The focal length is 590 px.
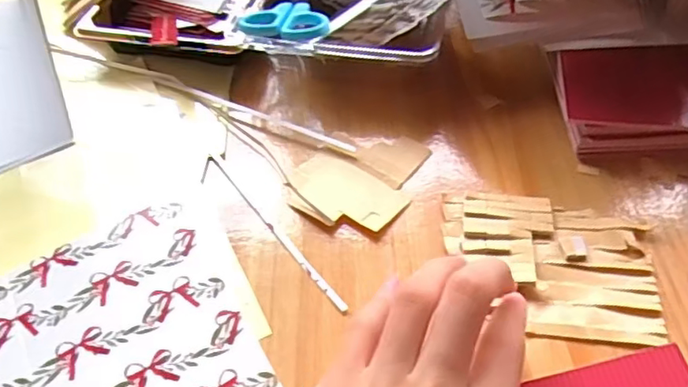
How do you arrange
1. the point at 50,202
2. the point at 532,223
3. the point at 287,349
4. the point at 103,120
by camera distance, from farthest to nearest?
the point at 103,120, the point at 50,202, the point at 532,223, the point at 287,349

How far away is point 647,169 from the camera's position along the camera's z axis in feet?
0.963

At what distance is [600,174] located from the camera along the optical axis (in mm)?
294

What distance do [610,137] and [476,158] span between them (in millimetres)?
65

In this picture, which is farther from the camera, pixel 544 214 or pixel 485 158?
pixel 485 158

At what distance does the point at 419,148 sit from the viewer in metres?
0.314

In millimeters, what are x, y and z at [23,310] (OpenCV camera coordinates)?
(-143, 52, 263)

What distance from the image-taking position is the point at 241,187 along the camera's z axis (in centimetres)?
30.3

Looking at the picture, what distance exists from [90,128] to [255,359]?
0.176 metres

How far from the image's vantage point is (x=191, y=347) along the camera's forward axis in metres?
0.247

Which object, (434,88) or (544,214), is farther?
(434,88)

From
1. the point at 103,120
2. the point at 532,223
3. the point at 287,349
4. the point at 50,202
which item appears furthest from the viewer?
the point at 103,120

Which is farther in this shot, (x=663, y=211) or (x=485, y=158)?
(x=485, y=158)

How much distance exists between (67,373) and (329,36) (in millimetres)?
209

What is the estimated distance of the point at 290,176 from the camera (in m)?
0.304

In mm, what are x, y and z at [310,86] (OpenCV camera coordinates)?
(-20, -64, 354)

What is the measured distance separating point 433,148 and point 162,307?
15.7cm

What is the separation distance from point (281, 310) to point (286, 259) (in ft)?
0.088

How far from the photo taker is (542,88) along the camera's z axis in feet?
1.100

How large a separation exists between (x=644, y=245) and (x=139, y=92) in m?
0.284

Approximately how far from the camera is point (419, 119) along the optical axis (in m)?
0.330

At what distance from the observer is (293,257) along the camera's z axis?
0.275 m

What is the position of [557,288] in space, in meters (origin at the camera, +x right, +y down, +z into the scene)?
(0.091, 0.041, 0.252)
